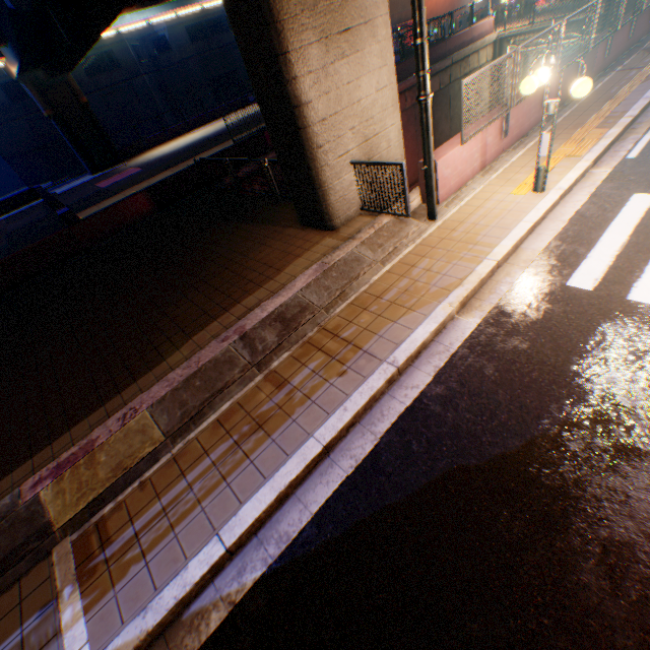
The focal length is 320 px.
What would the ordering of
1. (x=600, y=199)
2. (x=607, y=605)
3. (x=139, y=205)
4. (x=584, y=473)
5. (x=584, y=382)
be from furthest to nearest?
(x=139, y=205) > (x=600, y=199) > (x=584, y=382) > (x=584, y=473) > (x=607, y=605)

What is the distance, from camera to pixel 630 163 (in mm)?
7156

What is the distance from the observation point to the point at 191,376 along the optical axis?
5367mm

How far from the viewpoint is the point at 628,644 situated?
7.99ft

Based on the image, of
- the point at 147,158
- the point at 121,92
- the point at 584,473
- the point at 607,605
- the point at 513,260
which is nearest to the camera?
the point at 607,605

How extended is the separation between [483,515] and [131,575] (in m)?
3.82

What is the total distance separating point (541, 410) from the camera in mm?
3840

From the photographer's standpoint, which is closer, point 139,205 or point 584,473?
point 584,473

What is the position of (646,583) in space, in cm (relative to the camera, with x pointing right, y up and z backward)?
(260, -209, -263)

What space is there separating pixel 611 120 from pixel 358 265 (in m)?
8.18

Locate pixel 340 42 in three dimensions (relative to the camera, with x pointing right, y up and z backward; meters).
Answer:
(0.30, 5.38, -6.18)

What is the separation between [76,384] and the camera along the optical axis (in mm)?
6180

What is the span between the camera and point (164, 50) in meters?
38.4

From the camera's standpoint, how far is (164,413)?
16.4ft

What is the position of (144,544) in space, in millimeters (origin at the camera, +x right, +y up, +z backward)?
(-2093, -2553, -3773)

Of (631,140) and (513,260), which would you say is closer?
(513,260)

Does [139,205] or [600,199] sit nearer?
[600,199]

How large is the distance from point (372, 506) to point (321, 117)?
681 cm

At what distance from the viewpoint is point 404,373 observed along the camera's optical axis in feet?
15.6

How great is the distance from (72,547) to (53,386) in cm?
358

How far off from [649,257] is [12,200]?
3749cm

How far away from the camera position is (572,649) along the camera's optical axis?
8.17ft

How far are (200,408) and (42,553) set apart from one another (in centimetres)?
242
